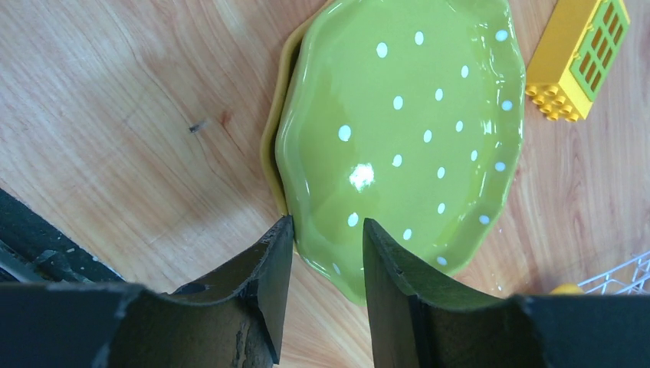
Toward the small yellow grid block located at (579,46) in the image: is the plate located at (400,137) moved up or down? up
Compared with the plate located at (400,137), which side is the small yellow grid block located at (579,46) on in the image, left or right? right
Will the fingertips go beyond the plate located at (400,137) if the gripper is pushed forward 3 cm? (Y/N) N
